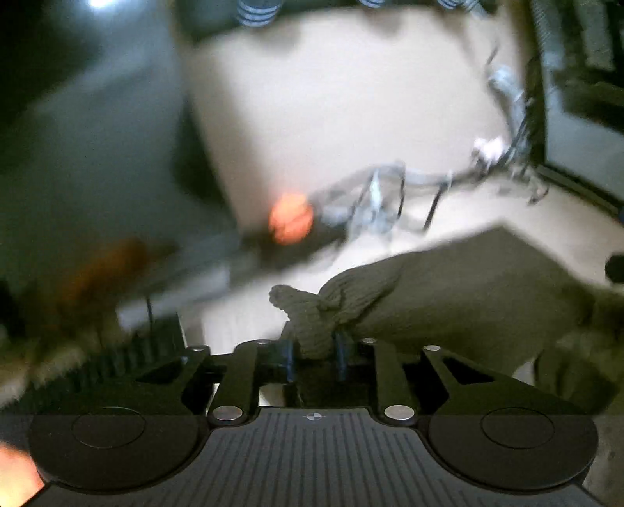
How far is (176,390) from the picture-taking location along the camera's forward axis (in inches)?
2.63

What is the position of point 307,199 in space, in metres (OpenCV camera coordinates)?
(-0.009, -0.078, 0.392)

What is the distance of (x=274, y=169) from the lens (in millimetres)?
363

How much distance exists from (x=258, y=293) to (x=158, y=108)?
0.231 meters

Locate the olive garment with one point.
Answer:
[460, 289]

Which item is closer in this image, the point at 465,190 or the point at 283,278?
the point at 283,278

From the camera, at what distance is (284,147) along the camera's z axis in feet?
1.152

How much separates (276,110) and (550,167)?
44.6cm

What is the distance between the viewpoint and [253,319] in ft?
1.008

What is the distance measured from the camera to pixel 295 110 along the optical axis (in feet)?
1.086

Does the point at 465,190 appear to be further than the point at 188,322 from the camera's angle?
Yes

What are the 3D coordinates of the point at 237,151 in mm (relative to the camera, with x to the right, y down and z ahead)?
(-94, -130, 337)

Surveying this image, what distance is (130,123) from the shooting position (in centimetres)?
18.3

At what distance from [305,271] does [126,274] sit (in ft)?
0.669

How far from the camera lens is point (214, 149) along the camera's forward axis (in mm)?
328

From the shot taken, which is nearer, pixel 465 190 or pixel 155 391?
pixel 155 391

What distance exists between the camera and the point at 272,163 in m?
0.358

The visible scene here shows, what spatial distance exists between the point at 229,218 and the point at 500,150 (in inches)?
17.30
